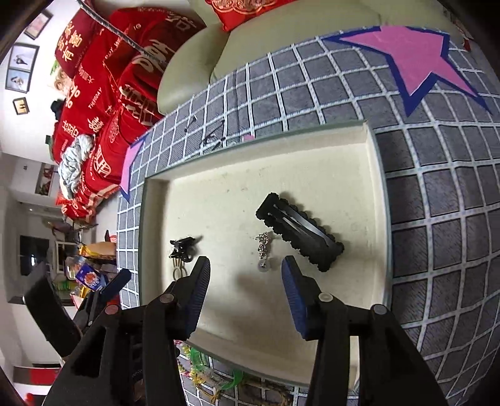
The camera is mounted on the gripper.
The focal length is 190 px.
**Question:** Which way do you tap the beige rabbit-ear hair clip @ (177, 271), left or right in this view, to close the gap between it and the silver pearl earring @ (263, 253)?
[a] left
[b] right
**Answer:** b

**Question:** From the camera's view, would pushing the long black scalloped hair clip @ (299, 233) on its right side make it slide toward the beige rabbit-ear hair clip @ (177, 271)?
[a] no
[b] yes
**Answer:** b

